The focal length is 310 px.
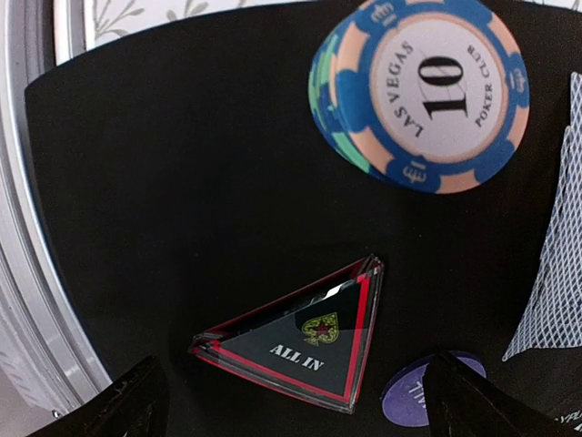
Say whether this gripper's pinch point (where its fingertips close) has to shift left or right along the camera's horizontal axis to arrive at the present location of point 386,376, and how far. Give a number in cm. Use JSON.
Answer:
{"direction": "right", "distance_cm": 3.4}

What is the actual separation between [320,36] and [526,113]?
52mm

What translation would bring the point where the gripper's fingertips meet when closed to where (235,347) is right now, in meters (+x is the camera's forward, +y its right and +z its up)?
(0.005, -0.021, 0.008)

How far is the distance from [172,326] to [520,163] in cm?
12.4

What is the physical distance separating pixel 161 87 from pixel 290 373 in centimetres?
10.1

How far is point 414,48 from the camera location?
46 mm

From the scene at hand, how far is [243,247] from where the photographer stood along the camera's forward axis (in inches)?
3.44

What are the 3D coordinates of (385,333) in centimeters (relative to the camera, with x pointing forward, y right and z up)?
(9.6, 3.1, -3.9)

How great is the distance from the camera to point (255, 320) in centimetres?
9.5

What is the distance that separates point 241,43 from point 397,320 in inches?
3.73

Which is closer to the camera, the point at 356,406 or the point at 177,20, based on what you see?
the point at 177,20

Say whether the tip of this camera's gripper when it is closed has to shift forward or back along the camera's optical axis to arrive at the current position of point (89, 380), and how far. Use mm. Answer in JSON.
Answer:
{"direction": "forward", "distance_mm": 33}

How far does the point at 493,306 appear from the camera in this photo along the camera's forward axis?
3.58 inches

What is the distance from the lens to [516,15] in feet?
0.203

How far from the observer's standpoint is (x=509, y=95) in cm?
4.6

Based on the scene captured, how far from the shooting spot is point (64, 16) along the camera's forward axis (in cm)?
8.8

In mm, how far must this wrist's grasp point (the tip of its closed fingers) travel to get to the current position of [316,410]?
32

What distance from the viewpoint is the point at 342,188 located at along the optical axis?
0.081 m

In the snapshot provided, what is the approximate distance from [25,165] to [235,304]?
102 mm

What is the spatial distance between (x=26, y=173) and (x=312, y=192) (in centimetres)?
11.3

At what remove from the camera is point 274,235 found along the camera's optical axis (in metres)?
0.086

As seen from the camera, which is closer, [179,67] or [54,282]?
[179,67]

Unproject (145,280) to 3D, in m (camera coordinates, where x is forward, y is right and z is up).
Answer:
(0.091, -0.047, -0.020)

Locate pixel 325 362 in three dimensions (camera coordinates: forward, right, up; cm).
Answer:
(10.0, 1.1, -5.1)

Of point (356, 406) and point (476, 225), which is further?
point (356, 406)
